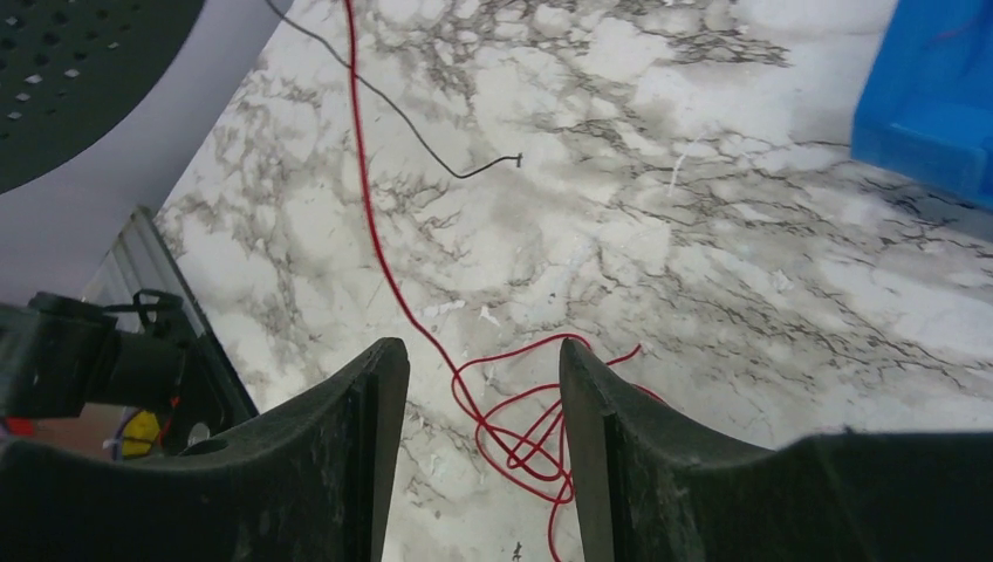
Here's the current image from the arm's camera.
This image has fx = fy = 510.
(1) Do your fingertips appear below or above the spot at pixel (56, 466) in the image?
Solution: above
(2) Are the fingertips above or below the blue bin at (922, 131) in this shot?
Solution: below
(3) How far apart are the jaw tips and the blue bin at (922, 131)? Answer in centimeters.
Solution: 16.6
